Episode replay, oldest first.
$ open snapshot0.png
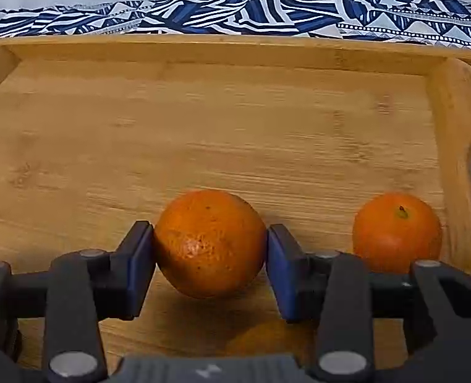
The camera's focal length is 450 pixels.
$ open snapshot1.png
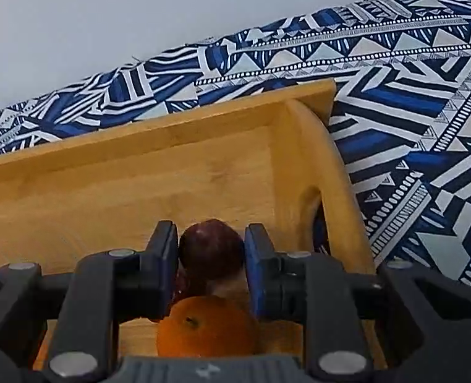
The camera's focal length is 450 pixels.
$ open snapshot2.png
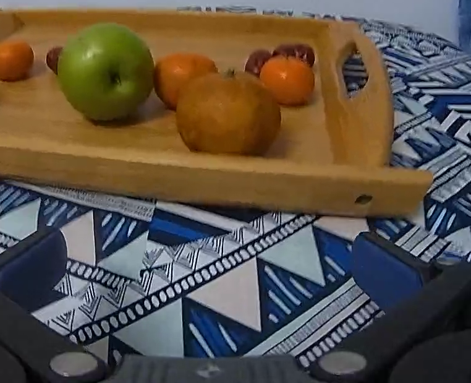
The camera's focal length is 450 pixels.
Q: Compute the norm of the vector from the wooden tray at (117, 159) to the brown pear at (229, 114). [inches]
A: It comes to 2.2 inches.
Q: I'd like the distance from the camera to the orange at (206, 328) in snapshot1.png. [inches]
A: The camera is 6.1 inches from the orange at (206, 328) in snapshot1.png.
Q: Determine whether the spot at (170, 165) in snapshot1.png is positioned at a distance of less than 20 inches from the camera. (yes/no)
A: Yes
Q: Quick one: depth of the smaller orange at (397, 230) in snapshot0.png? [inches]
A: I'd say 6.4 inches.
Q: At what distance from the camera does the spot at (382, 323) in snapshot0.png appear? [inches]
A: Maybe 6.0 inches.
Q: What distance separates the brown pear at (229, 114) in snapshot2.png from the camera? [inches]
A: 8.2 inches from the camera.
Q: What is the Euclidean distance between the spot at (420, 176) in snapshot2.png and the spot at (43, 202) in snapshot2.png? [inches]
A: approx 7.2 inches
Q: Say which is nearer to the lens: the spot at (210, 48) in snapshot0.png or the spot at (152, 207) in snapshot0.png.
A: The spot at (152, 207) in snapshot0.png is closest.
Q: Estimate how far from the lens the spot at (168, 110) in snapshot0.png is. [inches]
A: Around 10.4 inches.
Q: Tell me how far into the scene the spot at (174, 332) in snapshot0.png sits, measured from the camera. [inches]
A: Estimated at 6.7 inches.
